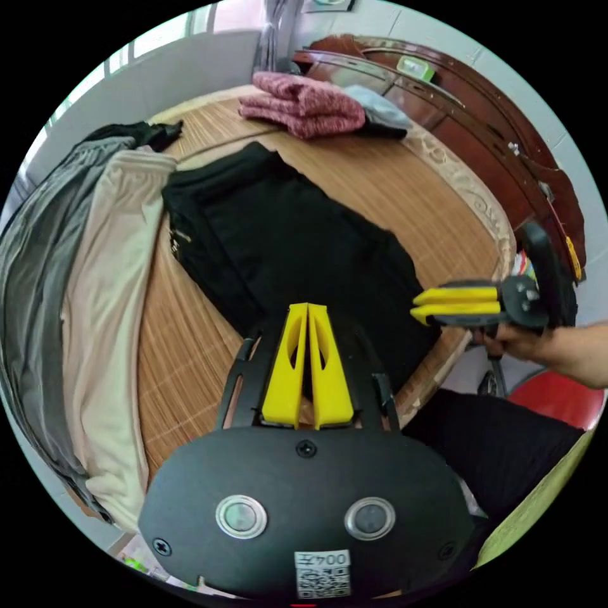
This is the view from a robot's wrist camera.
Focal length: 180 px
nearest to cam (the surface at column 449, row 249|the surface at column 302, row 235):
the surface at column 302, row 235
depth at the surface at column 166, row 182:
23 cm
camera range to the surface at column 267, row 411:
6 cm
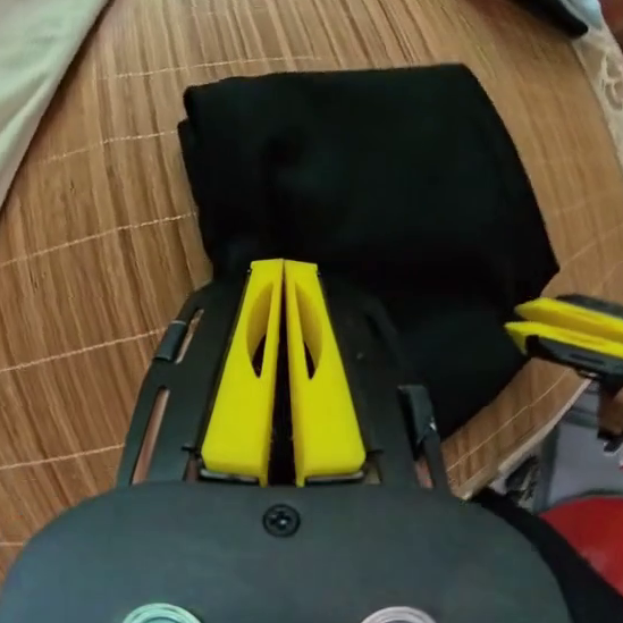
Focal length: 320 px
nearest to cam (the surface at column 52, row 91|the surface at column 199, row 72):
the surface at column 52, row 91
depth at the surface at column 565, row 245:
32 cm
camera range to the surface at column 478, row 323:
24 cm
